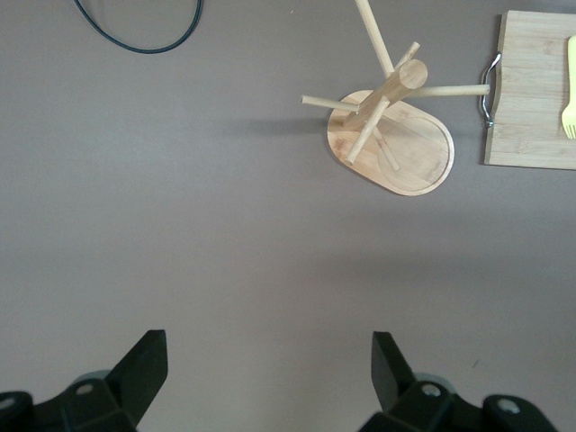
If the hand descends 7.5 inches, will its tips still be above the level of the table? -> yes
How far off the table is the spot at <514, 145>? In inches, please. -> 0.6 inches
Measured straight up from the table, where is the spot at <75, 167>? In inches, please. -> 0.0 inches
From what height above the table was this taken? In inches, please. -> 23.2 inches
